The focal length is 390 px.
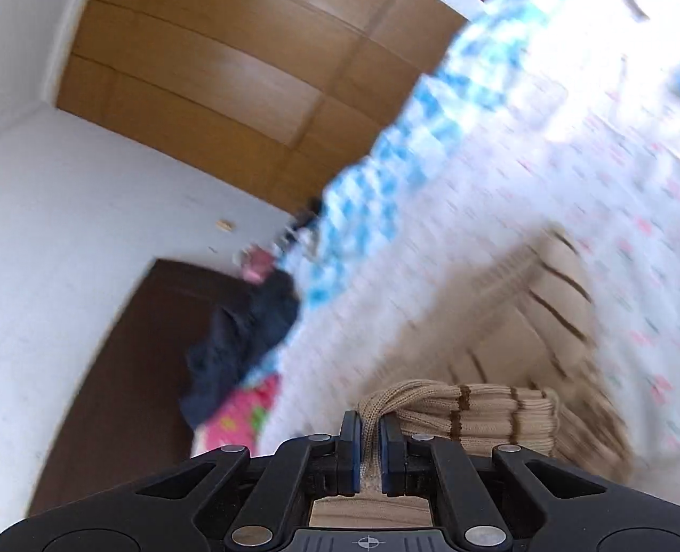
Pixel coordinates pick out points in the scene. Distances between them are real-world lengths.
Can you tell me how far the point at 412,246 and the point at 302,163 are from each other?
2.026 metres

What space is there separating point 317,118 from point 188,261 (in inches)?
44.58

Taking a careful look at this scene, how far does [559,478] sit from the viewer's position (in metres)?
0.064

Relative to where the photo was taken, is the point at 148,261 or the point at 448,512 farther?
the point at 148,261

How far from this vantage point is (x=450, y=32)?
190.6 centimetres

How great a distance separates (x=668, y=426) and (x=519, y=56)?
0.606 meters

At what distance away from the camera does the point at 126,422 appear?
1082 millimetres

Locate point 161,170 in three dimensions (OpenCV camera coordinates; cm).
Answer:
(-114.2, -70.0, 231.7)

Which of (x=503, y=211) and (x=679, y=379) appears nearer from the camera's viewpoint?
(x=679, y=379)

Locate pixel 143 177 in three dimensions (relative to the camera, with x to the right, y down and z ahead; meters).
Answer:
(-1.201, -0.625, 2.175)

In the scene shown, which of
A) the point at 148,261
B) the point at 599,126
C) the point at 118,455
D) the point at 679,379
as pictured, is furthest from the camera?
the point at 148,261

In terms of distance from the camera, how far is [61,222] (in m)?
1.590

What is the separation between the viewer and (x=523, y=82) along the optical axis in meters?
0.523

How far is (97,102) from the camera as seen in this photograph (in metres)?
2.197

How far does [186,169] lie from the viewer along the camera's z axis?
2470mm

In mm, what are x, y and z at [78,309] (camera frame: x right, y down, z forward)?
(-1055, 103, 1348)

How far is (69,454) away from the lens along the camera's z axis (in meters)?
0.912

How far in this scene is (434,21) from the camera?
1879 mm

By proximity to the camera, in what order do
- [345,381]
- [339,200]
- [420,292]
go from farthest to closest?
[339,200] → [345,381] → [420,292]

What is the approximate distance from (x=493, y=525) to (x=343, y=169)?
251.6 cm

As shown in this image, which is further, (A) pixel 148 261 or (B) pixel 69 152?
(B) pixel 69 152

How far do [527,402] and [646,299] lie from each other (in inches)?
6.25

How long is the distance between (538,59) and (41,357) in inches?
64.30
